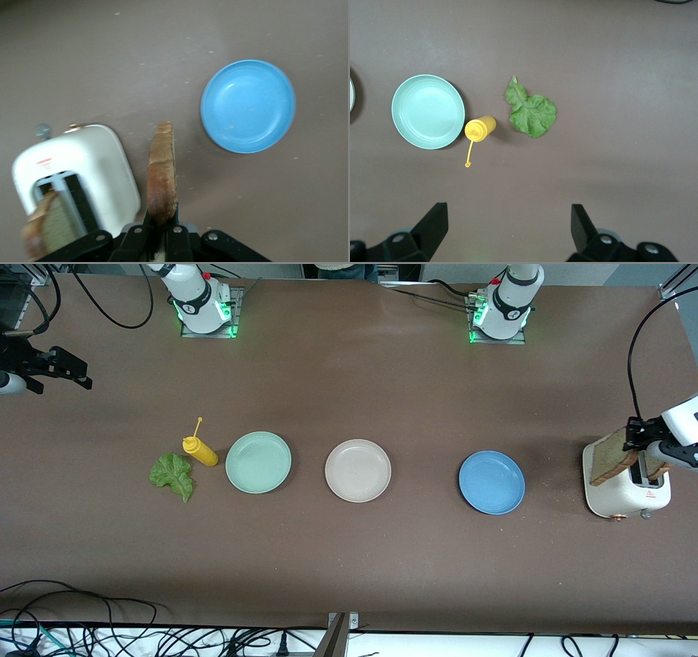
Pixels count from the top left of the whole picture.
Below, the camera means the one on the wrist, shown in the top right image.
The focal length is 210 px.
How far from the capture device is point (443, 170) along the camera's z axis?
60.9 cm

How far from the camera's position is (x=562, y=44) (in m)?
0.540

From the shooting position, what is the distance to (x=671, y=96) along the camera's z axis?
55.2 centimetres

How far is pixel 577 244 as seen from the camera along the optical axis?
0.416 feet

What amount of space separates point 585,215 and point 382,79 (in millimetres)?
647

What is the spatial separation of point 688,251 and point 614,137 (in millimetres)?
420

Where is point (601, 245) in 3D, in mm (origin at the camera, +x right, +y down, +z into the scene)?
(36, 54, 99)

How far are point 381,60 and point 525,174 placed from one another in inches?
19.81

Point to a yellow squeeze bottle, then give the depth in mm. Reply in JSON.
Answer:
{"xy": [480, 128], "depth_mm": 431}

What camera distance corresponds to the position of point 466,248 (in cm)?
64.9

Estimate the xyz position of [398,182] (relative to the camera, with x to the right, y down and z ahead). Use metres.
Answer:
(-0.377, 0.150, 0.620)

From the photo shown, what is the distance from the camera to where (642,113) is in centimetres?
56.2

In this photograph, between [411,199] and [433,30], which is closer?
[433,30]

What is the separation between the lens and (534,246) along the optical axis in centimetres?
63.9

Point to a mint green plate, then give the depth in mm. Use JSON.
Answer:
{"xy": [428, 112], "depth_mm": 577}

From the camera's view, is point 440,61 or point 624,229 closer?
point 440,61

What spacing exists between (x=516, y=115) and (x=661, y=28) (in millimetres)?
427

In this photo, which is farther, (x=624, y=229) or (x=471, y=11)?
(x=624, y=229)

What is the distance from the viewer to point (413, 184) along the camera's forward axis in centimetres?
62.0

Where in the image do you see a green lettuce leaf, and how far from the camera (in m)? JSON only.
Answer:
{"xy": [531, 112], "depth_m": 0.560}
